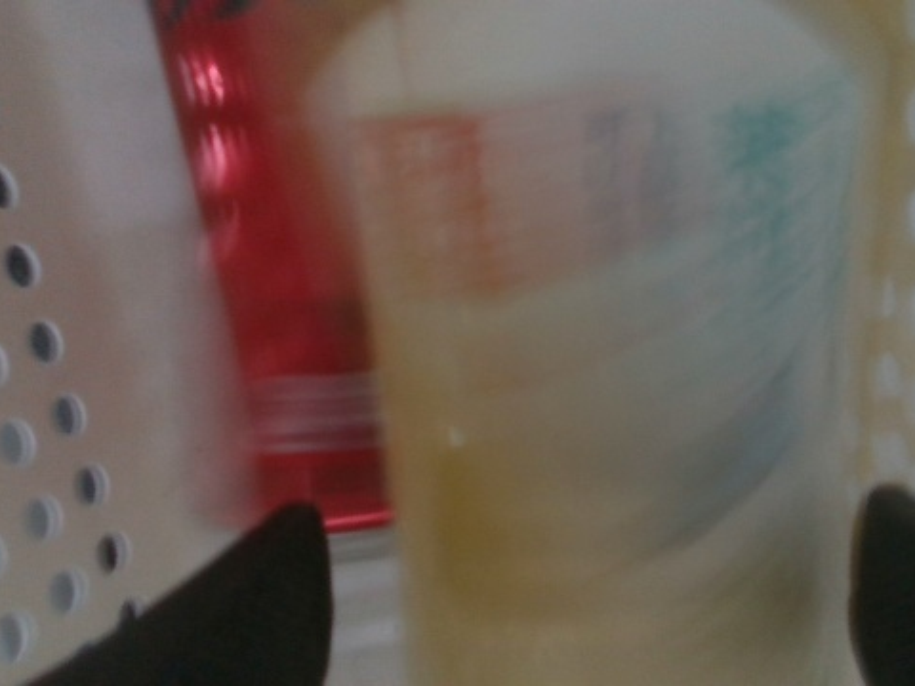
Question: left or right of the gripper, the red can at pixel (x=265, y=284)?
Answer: Left

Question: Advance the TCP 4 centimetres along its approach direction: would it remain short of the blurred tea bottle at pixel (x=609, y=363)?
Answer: Yep

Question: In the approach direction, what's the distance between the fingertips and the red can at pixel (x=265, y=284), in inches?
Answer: About 3.4 inches

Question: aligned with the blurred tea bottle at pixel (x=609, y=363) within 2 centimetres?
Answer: Yep

